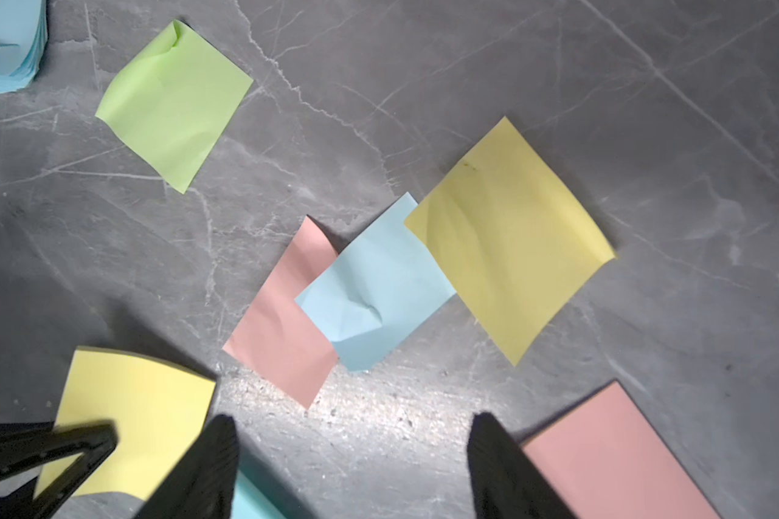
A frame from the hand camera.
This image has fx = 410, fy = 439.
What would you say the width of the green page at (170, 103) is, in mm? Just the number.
69

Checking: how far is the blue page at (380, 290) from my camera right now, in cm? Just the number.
20.7

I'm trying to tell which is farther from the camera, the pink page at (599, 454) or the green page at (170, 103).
green page

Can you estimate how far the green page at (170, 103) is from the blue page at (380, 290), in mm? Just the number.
156

